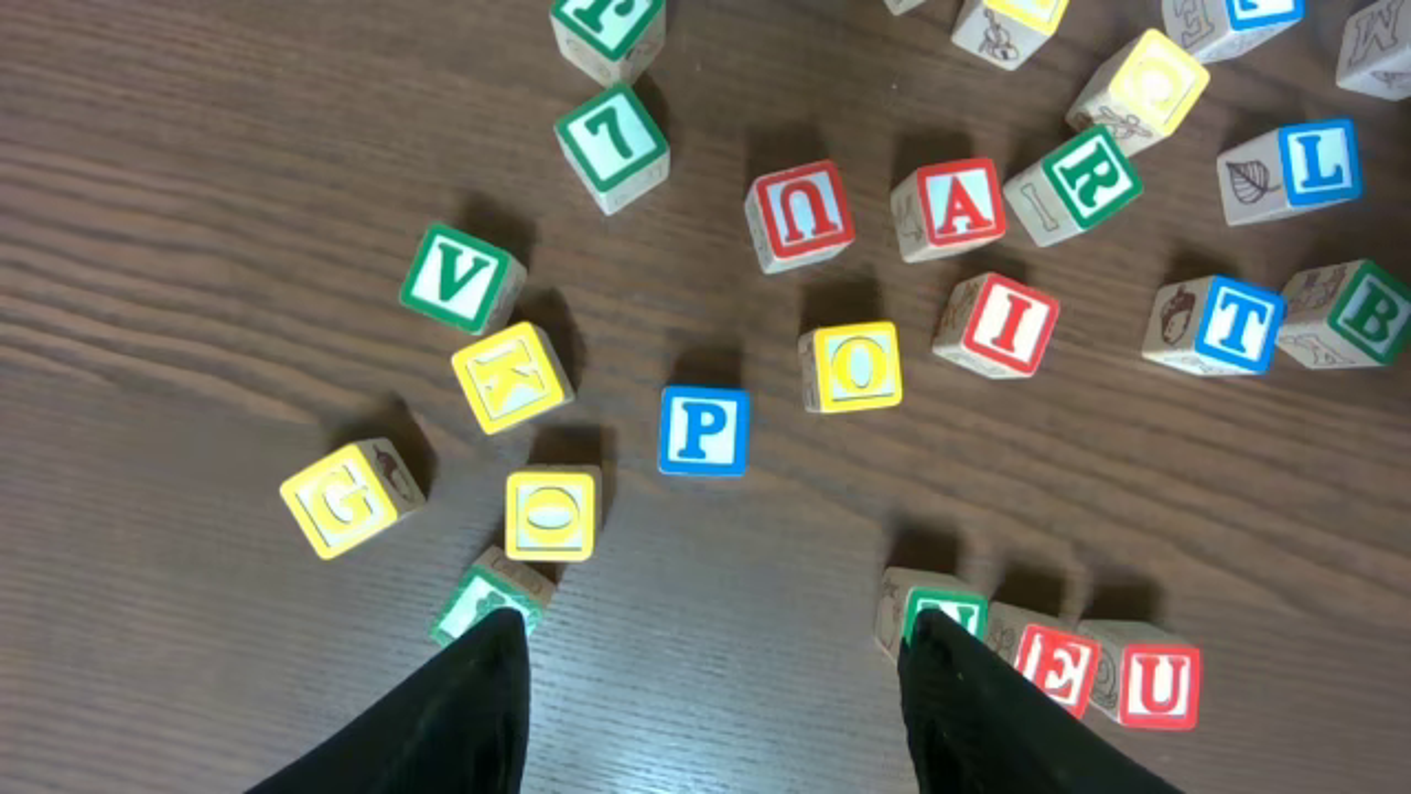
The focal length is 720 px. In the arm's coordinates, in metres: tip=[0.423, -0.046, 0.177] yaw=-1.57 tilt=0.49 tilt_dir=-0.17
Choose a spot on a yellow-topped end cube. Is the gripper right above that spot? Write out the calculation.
Yellow-topped end cube: pixel (552, 495)
Going straight down, the gripper lands at: (664, 499)
Offset right in the picture ≈ -0.039 m
Offset up in the picture ≈ 0.005 m
Picture right, in the arm's axes = (cos(yaw), sin(yaw)) = (cos(-1.57), sin(-1.57)) = (0.001, -1.000)
Picture up, in the arm's axes = (-sin(yaw), cos(yaw)) = (1.000, 0.001)
Move = offset right · picture right + offset up · picture up = -0.039 · (0.001, -1.000) + 0.005 · (1.000, 0.001) = (0.005, 0.039) m
Goal = tip + move = (0.423, -0.046) + (0.005, 0.039) = (0.428, -0.007) m
Distance to move = √(0.005² + 0.039²) = 0.039 m
Lined up (within 0.02 m)? 0.039 ≥ 0.02, so no
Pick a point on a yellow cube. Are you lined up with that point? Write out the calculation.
Yellow cube: pixel (356, 492)
Going straight down, the gripper lands at: (664, 499)
Offset right in the picture ≈ -0.105 m
Offset up in the picture ≈ 0.005 m
Picture right, in the arm's axes = (cos(yaw), sin(yaw)) = (cos(-1.57), sin(-1.57)) = (0.001, -1.000)
Picture up, in the arm's axes = (-sin(yaw), cos(yaw)) = (1.000, 0.001)
Move = offset right · picture right + offset up · picture up = -0.105 · (0.001, -1.000) + 0.005 · (1.000, 0.001) = (0.005, 0.105) m
Goal = tip + move = (0.423, -0.046) + (0.005, 0.105) = (0.428, 0.059) m
Distance to move = √(0.005² + 0.105²) = 0.105 m
Lined up (within 0.02 m)? 0.105 ≥ 0.02, so no
